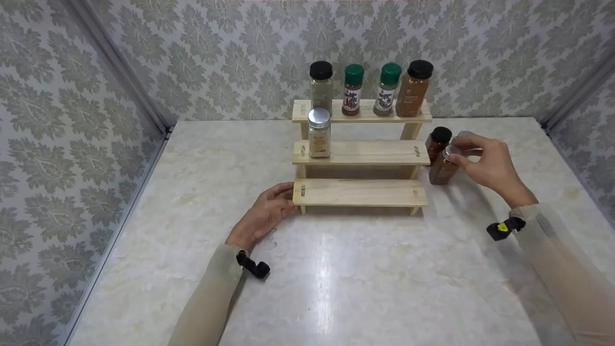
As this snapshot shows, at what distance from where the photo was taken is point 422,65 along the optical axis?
1.509 feet

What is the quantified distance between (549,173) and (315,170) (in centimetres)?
59.5

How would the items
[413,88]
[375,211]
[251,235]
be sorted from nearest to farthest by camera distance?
1. [413,88]
2. [251,235]
3. [375,211]

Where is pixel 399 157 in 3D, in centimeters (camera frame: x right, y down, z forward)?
(18.7, -3.3, 54.5)

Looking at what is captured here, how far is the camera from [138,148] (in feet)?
2.404

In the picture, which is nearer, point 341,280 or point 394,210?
point 341,280

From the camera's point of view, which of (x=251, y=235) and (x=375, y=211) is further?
(x=375, y=211)

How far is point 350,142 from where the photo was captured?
1.857ft

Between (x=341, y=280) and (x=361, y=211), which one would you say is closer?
(x=341, y=280)

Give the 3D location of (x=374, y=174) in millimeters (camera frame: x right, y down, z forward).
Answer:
(162, 4, 660)

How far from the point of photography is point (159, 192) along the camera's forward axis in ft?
2.121

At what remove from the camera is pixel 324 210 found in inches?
23.45

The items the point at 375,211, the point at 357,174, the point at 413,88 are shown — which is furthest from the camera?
the point at 357,174

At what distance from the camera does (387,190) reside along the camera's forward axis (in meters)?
0.561

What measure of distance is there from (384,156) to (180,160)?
21.57 inches

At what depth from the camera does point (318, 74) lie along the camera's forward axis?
1.561ft

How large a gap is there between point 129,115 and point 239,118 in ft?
0.951

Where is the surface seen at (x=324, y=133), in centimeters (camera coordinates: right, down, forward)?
(2.3, -7.6, 48.9)

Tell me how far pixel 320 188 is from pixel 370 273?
204 millimetres

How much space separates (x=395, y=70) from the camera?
1.521ft

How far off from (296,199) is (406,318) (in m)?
0.309

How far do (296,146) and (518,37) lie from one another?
0.566 metres

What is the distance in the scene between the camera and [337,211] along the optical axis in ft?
1.943
